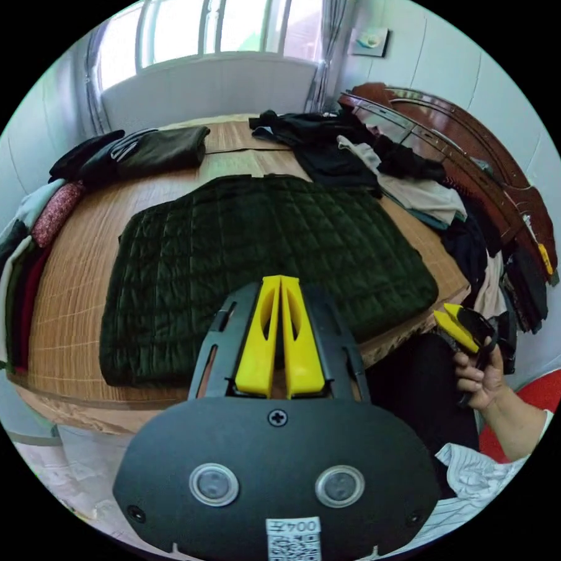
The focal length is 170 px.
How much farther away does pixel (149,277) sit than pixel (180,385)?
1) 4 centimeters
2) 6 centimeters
2) 6 centimeters
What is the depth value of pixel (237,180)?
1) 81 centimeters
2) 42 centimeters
2) 42 centimeters
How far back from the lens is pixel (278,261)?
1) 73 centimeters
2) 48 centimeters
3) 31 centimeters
3) 31 centimeters
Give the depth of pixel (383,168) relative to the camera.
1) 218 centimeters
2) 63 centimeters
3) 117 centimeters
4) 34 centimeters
2) 63 centimeters
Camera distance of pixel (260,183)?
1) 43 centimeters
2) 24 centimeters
1) 43 centimeters
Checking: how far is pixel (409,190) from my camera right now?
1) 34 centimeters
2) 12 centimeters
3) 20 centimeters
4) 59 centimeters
4) 59 centimeters
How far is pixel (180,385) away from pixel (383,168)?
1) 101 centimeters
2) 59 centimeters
1) 101 centimeters
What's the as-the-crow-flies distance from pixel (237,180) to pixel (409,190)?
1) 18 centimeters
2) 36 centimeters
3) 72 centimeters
3) 72 centimeters
